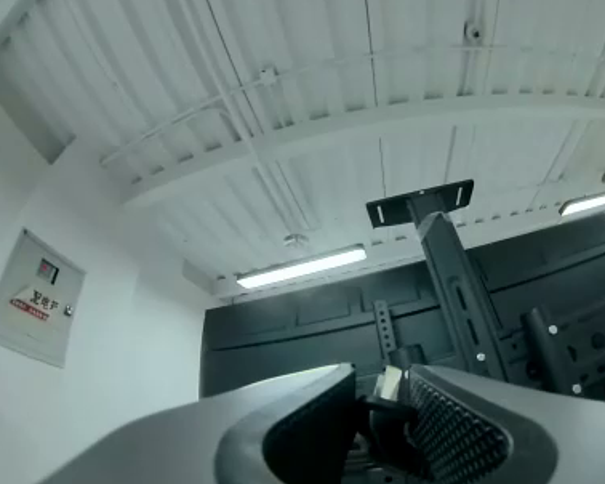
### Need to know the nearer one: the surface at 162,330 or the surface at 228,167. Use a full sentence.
From the camera's viewpoint, the closer of the surface at 162,330 and the surface at 228,167 is the surface at 228,167.

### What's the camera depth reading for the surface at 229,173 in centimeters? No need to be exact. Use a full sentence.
The depth at the surface at 229,173 is 157 cm.

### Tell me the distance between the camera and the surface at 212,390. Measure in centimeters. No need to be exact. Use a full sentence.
The z-distance from the camera to the surface at 212,390 is 53 cm.

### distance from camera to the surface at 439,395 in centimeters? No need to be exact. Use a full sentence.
Looking through the camera, the surface at 439,395 is about 7 cm away.

